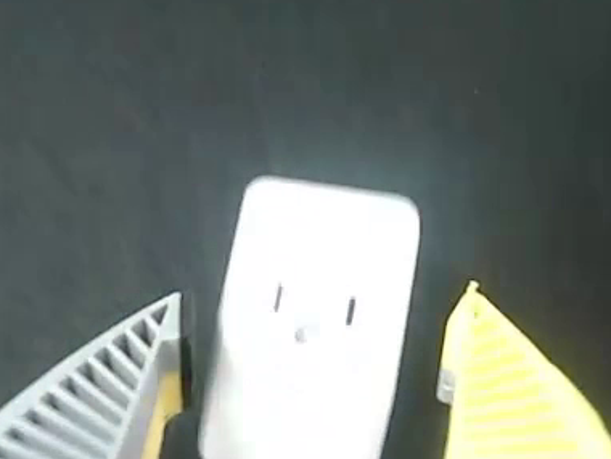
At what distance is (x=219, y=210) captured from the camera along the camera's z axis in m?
0.16

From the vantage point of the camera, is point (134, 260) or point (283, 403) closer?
point (283, 403)

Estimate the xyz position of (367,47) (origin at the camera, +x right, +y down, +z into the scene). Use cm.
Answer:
(1.4, -4.1, 16.8)

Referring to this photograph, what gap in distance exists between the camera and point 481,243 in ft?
0.50

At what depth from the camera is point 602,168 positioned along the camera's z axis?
15.9 cm

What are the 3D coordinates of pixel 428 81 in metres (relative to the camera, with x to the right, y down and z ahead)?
(0.027, -0.033, 0.165)

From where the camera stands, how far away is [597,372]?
0.15 m

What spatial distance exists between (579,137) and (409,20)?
1.77 inches

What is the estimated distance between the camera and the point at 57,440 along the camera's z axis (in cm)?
9.2

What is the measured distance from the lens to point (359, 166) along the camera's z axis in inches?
6.28

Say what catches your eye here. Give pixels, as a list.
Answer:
- white outlet socket [315, 339]

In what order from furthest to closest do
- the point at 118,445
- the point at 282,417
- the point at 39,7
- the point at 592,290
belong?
the point at 39,7
the point at 592,290
the point at 282,417
the point at 118,445

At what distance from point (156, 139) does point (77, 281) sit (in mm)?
36

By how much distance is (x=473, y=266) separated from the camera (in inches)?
6.01

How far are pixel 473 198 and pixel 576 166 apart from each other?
2.2 centimetres

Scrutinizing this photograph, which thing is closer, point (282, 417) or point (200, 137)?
point (282, 417)

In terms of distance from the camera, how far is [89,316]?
0.15 metres

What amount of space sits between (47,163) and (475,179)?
0.09 meters
